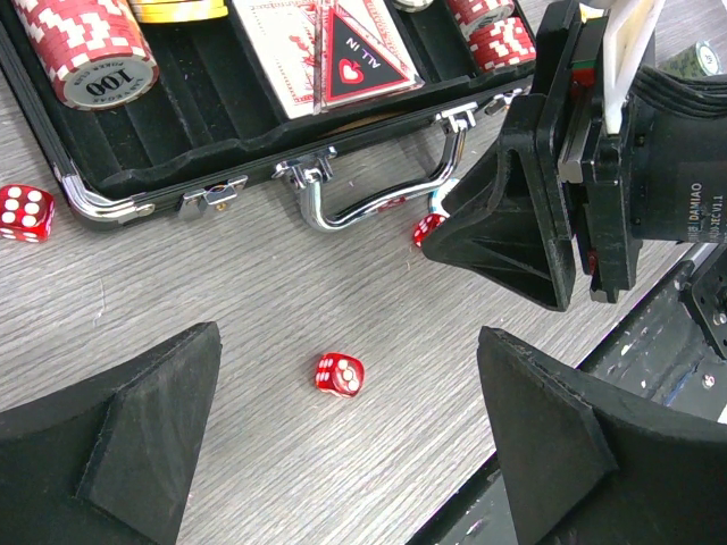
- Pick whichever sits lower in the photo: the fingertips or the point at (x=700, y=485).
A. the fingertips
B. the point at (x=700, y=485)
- B
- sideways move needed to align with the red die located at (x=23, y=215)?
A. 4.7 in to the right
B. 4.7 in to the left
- B
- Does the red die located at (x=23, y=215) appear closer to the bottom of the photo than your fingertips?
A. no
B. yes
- A
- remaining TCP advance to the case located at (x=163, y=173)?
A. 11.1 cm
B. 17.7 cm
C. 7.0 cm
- C
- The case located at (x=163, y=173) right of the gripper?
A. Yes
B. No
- B
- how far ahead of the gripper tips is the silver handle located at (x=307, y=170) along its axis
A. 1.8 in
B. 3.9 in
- B
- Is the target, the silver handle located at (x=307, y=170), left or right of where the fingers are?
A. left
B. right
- A
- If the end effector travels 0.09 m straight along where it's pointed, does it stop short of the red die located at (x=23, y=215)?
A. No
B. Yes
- A
